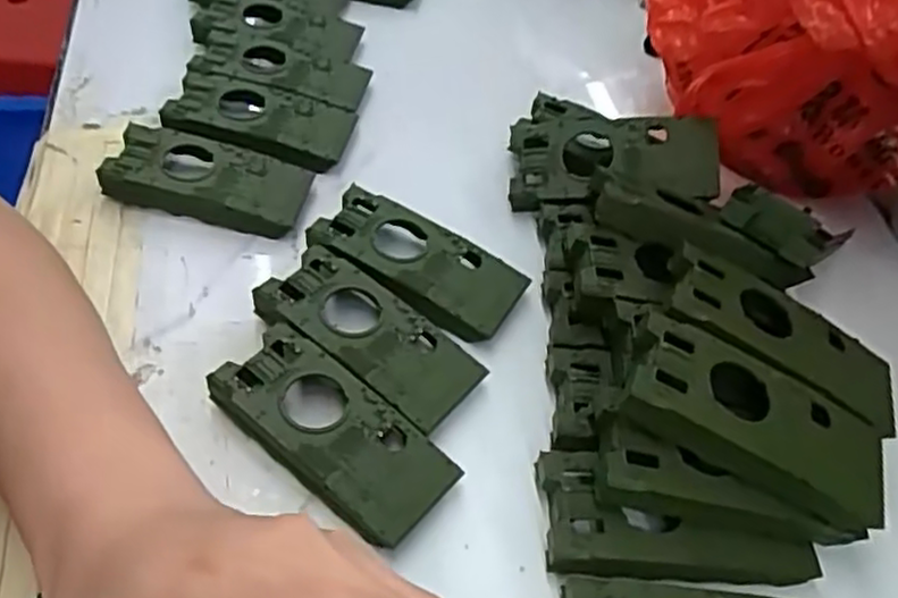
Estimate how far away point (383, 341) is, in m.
0.349
